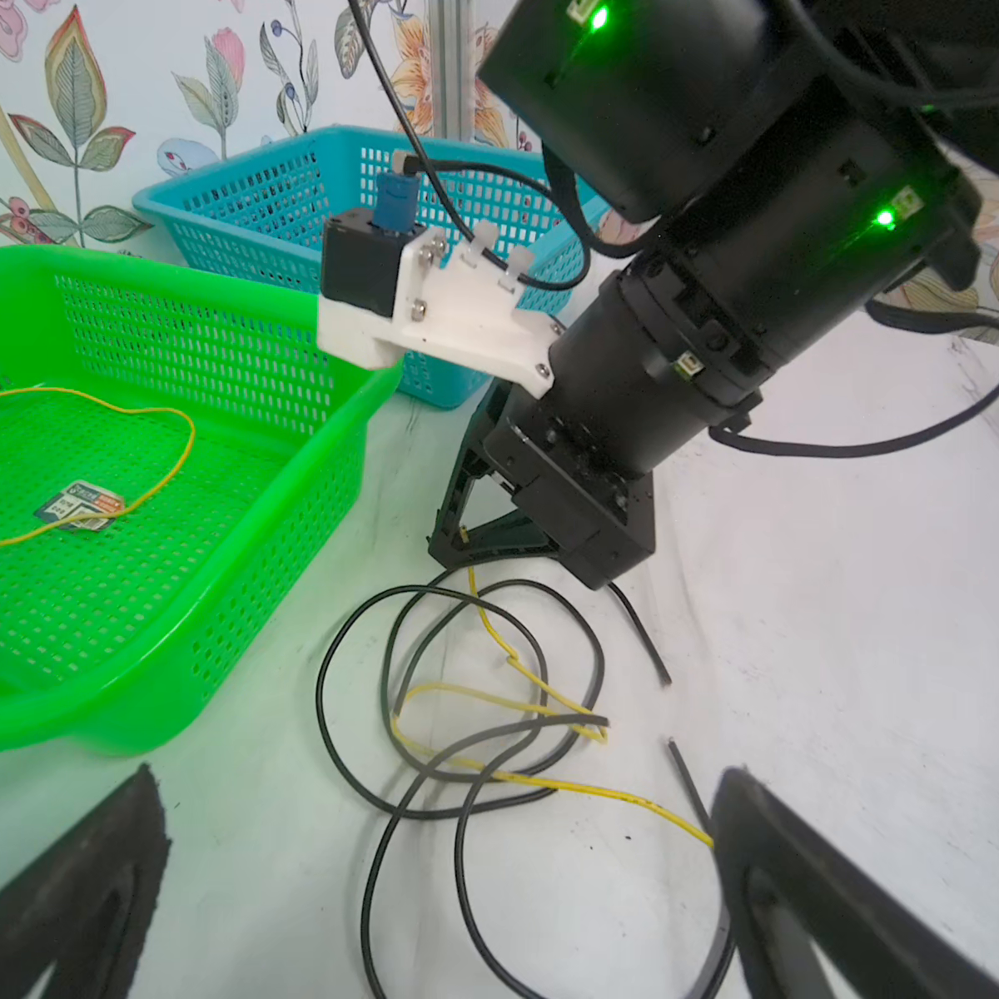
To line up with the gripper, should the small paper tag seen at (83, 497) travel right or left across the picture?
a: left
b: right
b
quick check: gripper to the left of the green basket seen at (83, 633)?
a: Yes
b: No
b
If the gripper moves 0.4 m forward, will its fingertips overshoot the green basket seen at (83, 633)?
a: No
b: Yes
b
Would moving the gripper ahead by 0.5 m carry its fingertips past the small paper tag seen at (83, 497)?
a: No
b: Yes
b
